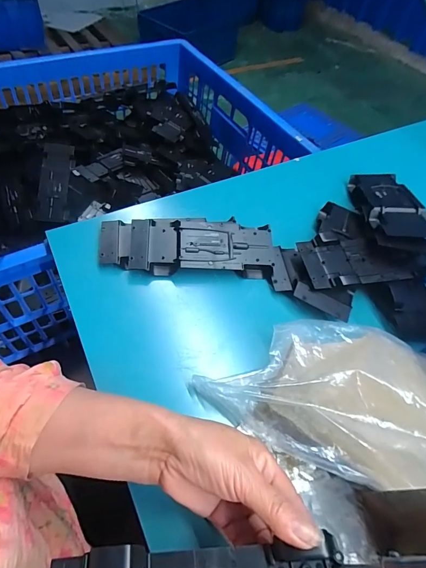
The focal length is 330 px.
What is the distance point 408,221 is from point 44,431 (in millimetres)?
484

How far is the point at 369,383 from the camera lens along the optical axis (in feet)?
1.184

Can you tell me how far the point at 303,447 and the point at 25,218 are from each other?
740 millimetres

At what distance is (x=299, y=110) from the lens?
4.975 feet

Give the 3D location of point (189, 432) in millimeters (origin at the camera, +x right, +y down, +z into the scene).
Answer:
(-19, 110, 267)

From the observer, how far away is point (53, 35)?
72.58 inches

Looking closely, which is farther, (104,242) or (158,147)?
(158,147)

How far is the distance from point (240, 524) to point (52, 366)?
0.207 meters

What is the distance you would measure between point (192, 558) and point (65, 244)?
36.4 cm

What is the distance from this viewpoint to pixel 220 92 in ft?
2.731

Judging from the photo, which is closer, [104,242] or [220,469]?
[220,469]

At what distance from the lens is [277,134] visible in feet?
2.392

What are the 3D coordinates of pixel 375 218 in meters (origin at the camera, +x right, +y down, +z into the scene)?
(0.228, -0.096, 0.484)

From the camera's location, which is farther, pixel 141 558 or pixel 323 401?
pixel 323 401

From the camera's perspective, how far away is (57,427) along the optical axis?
0.279 m

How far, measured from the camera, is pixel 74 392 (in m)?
0.298

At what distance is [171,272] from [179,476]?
24.1 cm

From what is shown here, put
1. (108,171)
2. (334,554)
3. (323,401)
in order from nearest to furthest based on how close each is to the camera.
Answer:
(334,554) → (323,401) → (108,171)

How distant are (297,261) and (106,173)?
544 mm

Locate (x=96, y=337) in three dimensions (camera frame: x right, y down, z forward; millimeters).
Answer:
(-142, 62, 403)

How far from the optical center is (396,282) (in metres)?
0.462

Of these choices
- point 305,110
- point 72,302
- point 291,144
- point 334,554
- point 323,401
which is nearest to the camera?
point 334,554

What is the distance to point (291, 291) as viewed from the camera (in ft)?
1.481
